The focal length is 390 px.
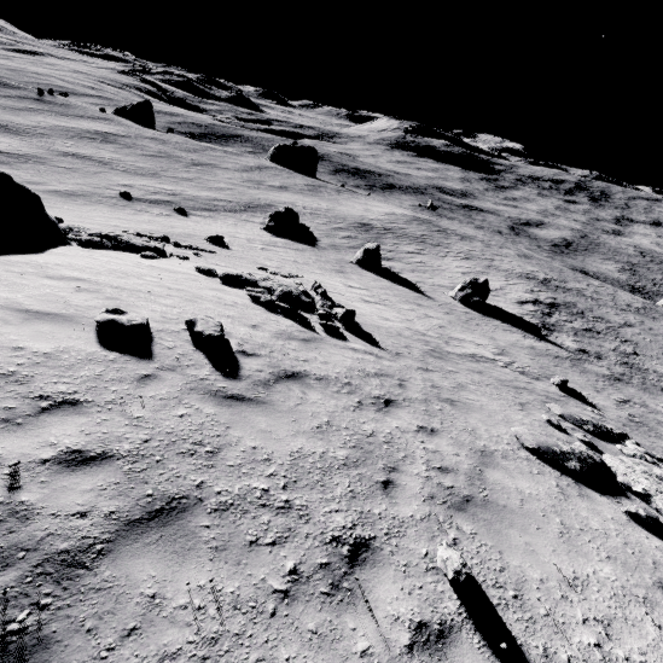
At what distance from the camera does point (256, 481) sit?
501 cm

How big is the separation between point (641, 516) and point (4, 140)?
235 ft

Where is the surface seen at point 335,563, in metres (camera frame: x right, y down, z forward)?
(0.04, 2.52, 4.34)

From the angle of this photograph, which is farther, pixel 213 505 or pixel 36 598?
pixel 213 505

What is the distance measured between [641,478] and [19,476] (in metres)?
11.3

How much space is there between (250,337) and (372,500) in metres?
5.21

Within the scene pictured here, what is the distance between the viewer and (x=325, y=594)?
13.1 feet

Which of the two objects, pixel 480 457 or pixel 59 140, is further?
pixel 59 140

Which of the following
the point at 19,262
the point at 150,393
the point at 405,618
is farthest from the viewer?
the point at 19,262

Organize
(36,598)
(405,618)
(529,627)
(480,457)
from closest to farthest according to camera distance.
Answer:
(36,598) < (405,618) < (529,627) < (480,457)

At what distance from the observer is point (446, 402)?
9.85 m

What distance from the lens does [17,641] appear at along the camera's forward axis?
286 centimetres

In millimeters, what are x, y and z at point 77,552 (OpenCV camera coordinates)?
(-2228, 1933, 3520)

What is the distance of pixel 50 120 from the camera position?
2838 inches

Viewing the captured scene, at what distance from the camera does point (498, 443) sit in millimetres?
8538

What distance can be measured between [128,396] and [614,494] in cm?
952

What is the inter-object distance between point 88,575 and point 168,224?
107ft

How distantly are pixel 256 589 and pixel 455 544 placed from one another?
2.77 metres

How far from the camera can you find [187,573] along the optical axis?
3698 millimetres

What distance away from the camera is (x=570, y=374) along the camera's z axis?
789 inches

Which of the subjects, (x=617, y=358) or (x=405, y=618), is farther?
(x=617, y=358)

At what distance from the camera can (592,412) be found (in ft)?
48.9

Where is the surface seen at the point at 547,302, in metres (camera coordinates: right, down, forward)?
(19.87, -2.74, 35.18)
